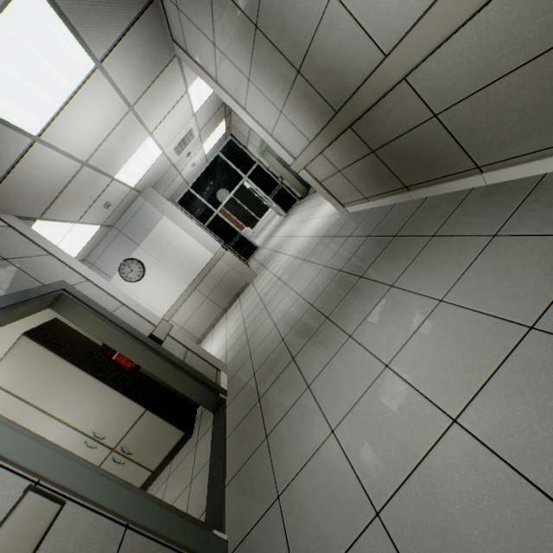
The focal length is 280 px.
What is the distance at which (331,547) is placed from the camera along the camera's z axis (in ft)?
3.94

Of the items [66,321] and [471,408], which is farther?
[66,321]

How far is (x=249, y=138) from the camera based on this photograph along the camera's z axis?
8594mm

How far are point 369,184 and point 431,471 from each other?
9.33ft

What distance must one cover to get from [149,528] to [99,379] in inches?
78.6

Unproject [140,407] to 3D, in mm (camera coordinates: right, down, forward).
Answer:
(-1537, 1479, 3123)

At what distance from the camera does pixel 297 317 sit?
125 inches

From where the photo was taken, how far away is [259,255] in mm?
9172

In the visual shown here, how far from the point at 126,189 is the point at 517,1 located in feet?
19.6

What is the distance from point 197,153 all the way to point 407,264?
7364mm

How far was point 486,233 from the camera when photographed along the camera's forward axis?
170 centimetres

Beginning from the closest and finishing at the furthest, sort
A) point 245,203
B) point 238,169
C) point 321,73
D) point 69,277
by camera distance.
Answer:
point 321,73, point 69,277, point 238,169, point 245,203

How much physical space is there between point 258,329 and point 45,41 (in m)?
3.60

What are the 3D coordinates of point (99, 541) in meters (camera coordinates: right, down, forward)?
(-0.83, 1.24, 1.30)

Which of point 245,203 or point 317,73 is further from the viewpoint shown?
point 245,203

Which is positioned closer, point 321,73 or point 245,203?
point 321,73

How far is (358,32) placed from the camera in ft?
5.73

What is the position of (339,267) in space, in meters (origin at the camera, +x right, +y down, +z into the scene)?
(0.72, -0.10, 3.18)

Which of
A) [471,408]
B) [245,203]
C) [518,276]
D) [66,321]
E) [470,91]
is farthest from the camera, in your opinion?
[245,203]

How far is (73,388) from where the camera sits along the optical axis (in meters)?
2.97

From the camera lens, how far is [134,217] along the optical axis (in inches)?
252

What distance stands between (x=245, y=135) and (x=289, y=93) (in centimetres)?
635

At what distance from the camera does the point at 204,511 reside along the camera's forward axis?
2.12m
